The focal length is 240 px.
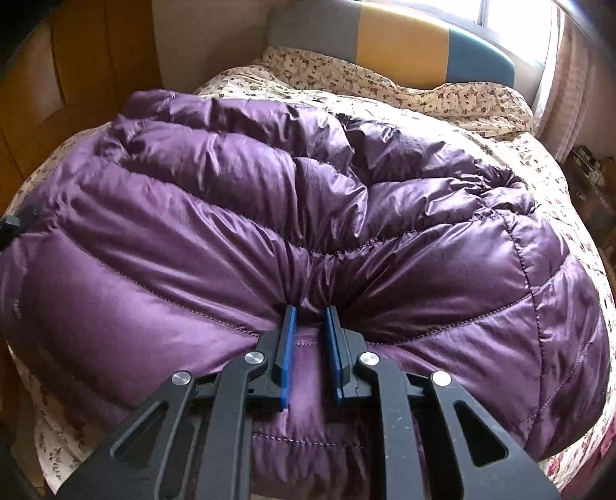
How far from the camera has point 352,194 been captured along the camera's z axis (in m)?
0.140

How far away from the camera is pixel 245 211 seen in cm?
12.3

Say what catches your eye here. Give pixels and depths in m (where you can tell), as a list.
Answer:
- jacket [308,215]: 0.131 m
- headboard [400,39]
- bed [500,112]

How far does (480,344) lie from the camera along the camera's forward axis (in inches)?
3.22

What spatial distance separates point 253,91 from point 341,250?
647 mm

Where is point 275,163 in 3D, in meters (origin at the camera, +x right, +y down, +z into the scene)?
(-0.019, -0.057, 0.133)

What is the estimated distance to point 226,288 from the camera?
0.105m

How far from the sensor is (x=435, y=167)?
6.36 inches

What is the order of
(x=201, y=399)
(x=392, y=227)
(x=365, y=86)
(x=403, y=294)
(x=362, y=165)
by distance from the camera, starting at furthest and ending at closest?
(x=365, y=86)
(x=362, y=165)
(x=392, y=227)
(x=403, y=294)
(x=201, y=399)

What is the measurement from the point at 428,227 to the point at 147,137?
7.60 inches

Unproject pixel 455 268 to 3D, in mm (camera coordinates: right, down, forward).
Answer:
(73, 5, 103)

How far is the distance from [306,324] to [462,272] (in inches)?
3.32

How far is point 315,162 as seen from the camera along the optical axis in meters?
0.145

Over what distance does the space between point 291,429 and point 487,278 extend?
0.366ft

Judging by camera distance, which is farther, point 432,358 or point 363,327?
point 363,327

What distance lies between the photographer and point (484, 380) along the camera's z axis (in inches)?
2.80

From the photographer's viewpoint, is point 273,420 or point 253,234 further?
point 253,234

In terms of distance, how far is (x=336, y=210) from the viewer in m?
0.134
